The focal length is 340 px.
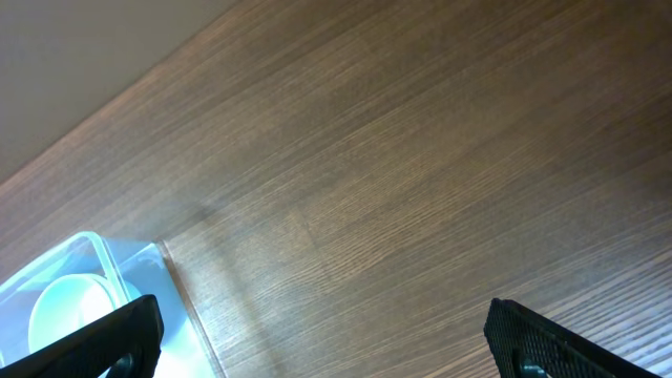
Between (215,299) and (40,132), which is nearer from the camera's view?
(215,299)

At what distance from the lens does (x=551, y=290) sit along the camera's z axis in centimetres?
32.5

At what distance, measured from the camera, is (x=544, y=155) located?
1.131 ft

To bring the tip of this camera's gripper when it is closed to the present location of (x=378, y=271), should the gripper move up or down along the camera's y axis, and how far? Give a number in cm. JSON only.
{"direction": "down", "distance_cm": 5.5}

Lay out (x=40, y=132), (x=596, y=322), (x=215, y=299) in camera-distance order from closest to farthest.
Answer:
(x=596, y=322) → (x=215, y=299) → (x=40, y=132)

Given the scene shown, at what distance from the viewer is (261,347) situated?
0.382 metres

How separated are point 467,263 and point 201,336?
1.031ft

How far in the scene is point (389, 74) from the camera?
1.301 feet

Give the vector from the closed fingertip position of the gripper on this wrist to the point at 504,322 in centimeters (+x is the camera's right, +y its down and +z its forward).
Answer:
(4.5, 0.0, -0.7)

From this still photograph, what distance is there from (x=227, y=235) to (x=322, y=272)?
0.127m

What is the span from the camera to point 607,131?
1.097 ft

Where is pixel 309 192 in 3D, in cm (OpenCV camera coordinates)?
(-2.8, 0.6, 39.7)

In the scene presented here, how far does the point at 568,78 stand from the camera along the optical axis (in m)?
0.350

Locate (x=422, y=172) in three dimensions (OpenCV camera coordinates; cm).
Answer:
(9.7, -1.6, 37.1)

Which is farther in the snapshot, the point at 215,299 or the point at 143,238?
the point at 143,238

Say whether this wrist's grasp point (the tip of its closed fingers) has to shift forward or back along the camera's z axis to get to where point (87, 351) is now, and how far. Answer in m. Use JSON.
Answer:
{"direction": "back", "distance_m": 0.029}

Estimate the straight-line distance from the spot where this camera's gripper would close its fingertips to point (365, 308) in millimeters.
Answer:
286

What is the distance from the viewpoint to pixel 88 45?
16.11 inches

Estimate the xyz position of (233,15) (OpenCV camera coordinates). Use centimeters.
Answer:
(-13.5, -23.4, 46.0)

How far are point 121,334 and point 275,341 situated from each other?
335 millimetres

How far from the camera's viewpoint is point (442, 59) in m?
0.385

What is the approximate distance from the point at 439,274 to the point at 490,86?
8.24 inches

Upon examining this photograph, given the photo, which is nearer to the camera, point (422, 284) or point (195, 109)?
point (422, 284)

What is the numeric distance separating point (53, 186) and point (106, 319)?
0.546 metres

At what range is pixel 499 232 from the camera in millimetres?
344

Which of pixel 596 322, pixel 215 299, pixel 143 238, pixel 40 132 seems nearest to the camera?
pixel 596 322

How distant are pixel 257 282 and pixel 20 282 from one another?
250 millimetres
